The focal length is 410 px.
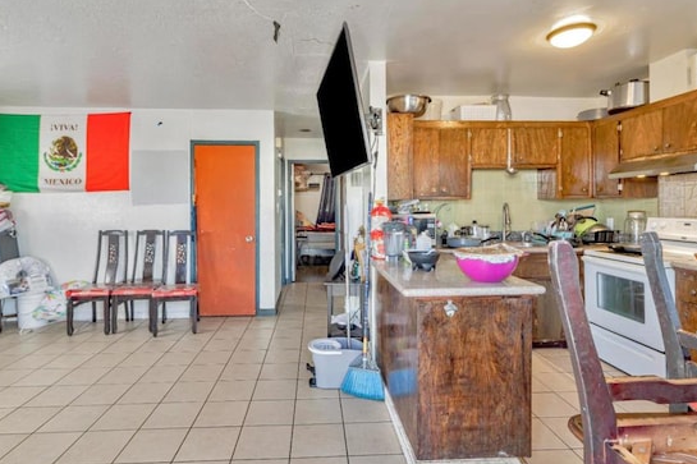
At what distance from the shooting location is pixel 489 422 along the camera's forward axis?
190 centimetres

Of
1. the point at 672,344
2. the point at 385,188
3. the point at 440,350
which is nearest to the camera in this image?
the point at 672,344

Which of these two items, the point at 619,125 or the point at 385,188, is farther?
the point at 619,125

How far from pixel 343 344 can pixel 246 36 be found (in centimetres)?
227

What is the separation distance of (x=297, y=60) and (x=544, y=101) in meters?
2.80

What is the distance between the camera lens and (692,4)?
2.49 meters

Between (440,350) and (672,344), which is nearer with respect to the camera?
(672,344)

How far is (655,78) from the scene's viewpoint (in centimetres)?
349

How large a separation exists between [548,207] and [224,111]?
145 inches

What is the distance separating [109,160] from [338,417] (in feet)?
12.3

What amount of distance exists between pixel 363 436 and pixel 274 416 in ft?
1.87

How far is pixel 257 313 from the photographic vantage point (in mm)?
4775

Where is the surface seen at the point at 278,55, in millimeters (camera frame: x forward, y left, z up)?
(2998, 529, 1320)

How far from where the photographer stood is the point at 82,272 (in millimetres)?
4497

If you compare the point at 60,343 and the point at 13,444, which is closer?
the point at 13,444

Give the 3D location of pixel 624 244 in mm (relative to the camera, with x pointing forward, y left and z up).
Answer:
(3520, -2270, -100)

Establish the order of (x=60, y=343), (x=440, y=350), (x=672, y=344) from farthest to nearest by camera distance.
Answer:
(x=60, y=343)
(x=440, y=350)
(x=672, y=344)

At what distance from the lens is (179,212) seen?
4.60 meters

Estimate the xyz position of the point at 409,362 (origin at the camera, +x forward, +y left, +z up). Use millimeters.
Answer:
(2007, -289, -621)

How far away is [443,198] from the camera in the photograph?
161 inches

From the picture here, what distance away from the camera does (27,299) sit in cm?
403

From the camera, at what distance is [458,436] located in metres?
1.90

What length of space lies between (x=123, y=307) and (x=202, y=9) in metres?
3.61
